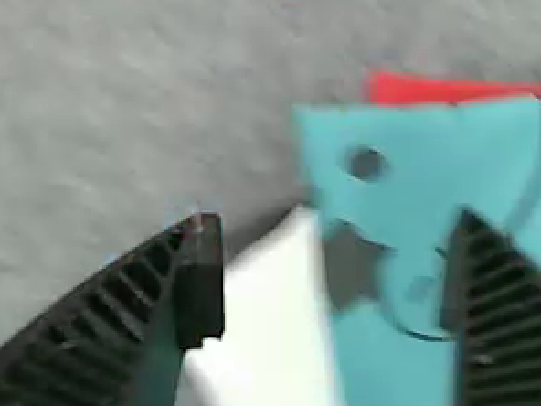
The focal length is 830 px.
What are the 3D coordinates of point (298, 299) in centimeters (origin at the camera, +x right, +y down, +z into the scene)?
(0.8, 2.8, 25.3)

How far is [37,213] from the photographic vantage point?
25.6cm

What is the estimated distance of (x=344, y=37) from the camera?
0.305m

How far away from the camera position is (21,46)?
271mm

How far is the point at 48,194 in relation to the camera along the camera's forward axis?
0.258m

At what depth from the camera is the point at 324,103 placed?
29.4cm

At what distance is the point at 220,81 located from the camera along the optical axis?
286mm

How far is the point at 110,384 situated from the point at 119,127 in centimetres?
18.5

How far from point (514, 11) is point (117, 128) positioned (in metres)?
0.169

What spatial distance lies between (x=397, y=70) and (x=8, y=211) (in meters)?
0.147

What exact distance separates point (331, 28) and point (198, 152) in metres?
0.074

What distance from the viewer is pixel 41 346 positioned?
0.098m

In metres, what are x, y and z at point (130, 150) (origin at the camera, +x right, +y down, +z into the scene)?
(-0.045, -0.017, 0.270)

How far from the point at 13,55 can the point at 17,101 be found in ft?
0.054

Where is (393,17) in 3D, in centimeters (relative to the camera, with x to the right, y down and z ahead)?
(4.8, -7.1, 31.4)

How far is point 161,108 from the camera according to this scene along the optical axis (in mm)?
277

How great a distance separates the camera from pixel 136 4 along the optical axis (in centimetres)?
28.7
